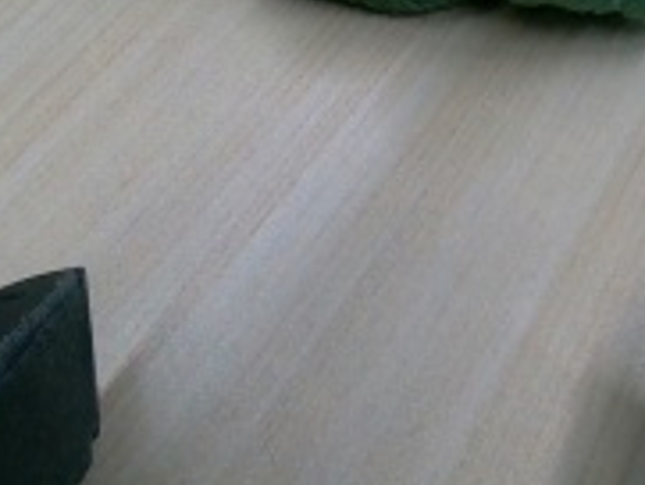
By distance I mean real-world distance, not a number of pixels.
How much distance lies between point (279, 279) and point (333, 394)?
1.9 cm

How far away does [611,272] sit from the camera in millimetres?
114

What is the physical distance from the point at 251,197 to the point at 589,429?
2.35 inches

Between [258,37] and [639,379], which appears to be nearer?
[639,379]

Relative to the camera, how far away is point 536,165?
0.406 feet

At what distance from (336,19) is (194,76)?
0.091 feet

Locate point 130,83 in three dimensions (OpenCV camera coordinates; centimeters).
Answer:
(-3.3, -2.7, 13.2)

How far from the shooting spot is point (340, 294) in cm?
11.3

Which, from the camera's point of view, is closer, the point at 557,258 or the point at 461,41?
the point at 557,258

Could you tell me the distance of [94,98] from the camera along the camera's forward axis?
0.13m

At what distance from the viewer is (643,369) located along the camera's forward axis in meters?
0.11

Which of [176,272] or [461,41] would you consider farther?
[461,41]

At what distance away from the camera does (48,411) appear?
0.08 meters

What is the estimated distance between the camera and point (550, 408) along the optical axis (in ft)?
0.34

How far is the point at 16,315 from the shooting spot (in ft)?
0.25

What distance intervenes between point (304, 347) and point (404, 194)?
30mm

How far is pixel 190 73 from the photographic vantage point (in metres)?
0.13

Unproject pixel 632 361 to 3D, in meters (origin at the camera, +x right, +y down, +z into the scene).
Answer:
(0.043, 0.017, 0.107)

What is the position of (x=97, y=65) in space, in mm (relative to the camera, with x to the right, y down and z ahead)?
(-39, -30, 134)

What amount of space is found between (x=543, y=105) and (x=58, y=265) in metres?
0.08

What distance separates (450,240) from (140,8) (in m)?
0.07
